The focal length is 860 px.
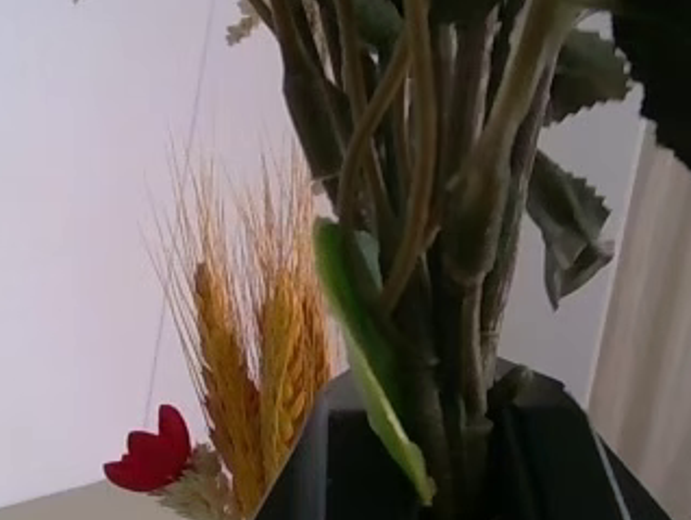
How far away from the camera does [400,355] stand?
73 mm

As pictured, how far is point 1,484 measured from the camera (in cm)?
75.7

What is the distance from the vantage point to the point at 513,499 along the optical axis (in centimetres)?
6.8

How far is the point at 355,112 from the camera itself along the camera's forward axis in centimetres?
7.2

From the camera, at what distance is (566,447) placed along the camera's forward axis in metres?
0.071

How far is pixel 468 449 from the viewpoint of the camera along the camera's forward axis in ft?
0.240

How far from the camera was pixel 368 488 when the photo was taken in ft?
0.221

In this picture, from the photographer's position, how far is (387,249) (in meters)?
0.073

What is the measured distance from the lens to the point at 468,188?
0.069 metres
